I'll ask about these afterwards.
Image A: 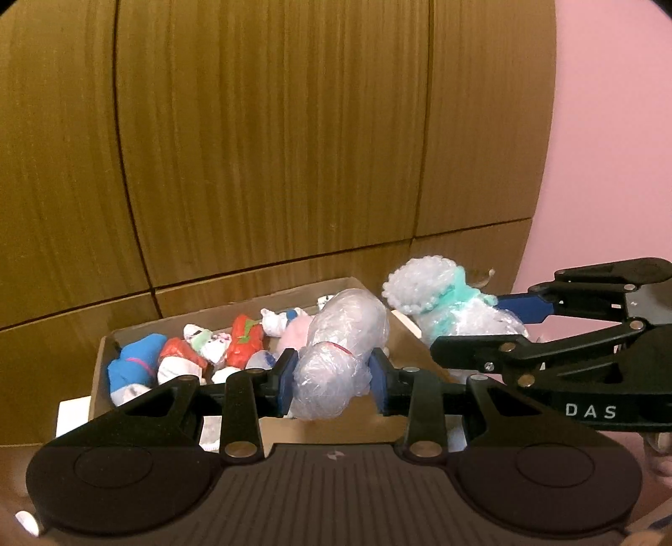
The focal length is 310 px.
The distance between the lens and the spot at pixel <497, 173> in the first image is 411 mm.
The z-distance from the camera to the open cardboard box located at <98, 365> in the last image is 252 mm.
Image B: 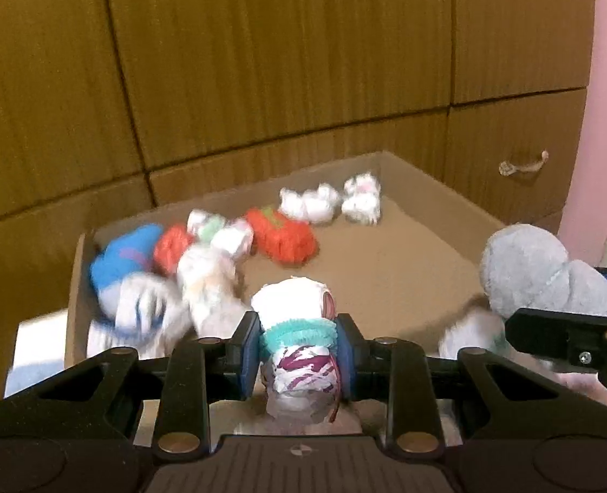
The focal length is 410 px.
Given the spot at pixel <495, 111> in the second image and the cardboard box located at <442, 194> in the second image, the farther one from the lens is the spot at pixel <495, 111> in the second image.
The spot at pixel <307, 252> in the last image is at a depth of 344 mm.
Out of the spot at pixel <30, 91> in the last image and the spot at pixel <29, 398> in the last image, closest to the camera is the spot at pixel <29, 398> in the last image.
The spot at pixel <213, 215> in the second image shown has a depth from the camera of 376 mm.
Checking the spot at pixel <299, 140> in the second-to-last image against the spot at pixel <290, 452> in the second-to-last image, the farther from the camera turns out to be the spot at pixel <299, 140> in the second-to-last image.
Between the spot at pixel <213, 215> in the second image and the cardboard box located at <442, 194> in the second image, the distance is 212 mm.
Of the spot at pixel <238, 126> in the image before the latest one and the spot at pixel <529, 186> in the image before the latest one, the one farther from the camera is the spot at pixel <529, 186> in the image before the latest one.
